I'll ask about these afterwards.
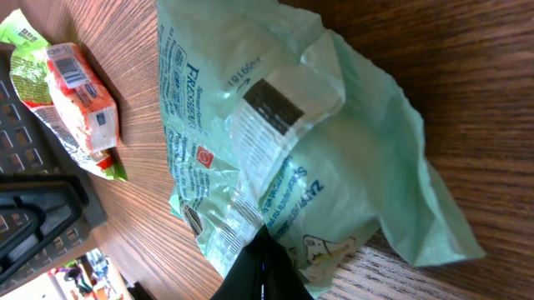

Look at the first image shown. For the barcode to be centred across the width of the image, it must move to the right.
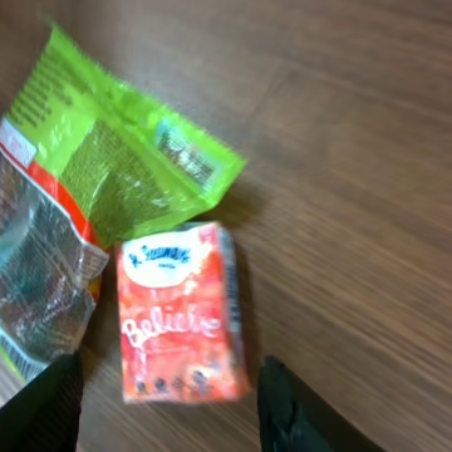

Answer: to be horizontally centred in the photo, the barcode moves right.
